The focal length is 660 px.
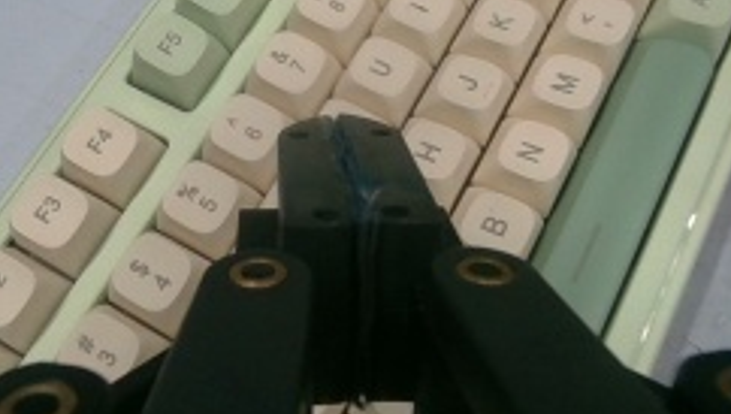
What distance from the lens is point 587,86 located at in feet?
0.49

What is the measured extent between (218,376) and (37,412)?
18 millimetres

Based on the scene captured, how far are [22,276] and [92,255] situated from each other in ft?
0.05

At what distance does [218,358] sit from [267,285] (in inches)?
0.52

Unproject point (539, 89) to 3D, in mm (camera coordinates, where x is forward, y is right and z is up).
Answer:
(149, 38, 26)

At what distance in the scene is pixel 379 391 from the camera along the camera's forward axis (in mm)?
91

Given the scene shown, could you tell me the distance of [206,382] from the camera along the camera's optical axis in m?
0.06

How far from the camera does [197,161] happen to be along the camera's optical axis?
5.52 inches

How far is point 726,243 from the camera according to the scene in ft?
0.54

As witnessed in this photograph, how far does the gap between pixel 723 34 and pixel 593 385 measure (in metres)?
0.12

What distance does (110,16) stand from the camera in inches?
8.01

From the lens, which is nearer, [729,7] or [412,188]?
[412,188]

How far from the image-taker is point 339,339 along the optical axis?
3.48 inches

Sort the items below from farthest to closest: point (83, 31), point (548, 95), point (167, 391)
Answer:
point (83, 31), point (548, 95), point (167, 391)

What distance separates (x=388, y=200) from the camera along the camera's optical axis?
0.09 metres

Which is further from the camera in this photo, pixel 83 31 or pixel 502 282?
pixel 83 31

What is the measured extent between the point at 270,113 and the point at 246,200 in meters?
0.02

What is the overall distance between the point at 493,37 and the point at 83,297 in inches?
4.26

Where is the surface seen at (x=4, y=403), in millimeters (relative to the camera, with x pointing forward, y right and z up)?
(59, -34, -19)

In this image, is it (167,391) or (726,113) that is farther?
(726,113)

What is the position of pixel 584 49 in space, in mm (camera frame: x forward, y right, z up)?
(154, 49, 35)

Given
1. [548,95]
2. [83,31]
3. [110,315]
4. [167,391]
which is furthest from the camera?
[83,31]

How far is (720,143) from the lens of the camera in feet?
0.50
